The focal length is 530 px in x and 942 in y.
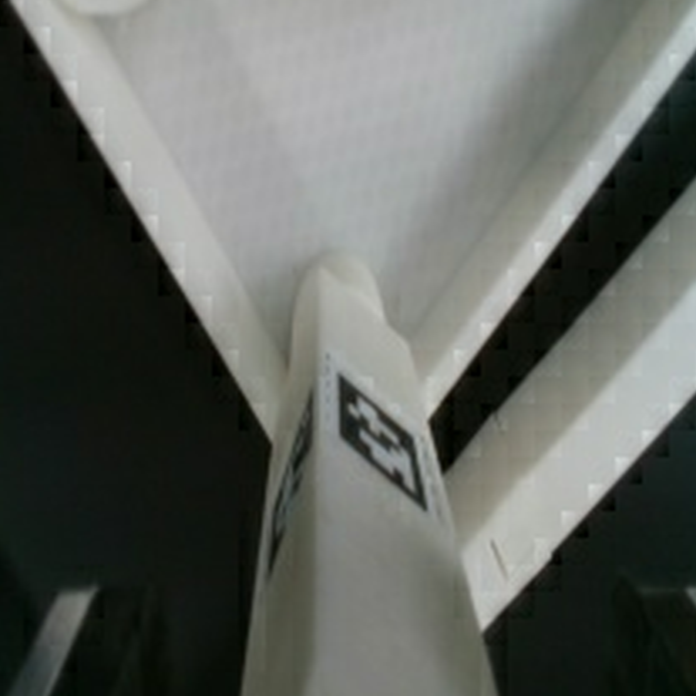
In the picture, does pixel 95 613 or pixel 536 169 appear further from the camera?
pixel 536 169

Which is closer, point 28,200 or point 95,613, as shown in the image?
point 95,613

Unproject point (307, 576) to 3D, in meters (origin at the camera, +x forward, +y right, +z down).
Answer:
(0.075, -0.006, 0.018)

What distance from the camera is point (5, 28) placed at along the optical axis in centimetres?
16.6

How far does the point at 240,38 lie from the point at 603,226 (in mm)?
131

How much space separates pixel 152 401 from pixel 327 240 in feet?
0.24

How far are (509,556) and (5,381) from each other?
0.18m

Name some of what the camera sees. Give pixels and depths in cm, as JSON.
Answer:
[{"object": "panel", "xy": [341, 142], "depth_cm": 17.8}]

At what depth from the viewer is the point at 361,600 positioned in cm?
7.5

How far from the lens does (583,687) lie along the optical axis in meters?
0.23

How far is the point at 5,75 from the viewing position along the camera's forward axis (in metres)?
0.17

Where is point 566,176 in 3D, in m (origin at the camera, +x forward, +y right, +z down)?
(0.164, 0.068, -0.030)

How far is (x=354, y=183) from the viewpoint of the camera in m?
0.18

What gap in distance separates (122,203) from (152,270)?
0.051 ft

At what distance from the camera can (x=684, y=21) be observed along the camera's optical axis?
155mm

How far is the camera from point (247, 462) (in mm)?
201

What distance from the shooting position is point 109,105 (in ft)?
0.48
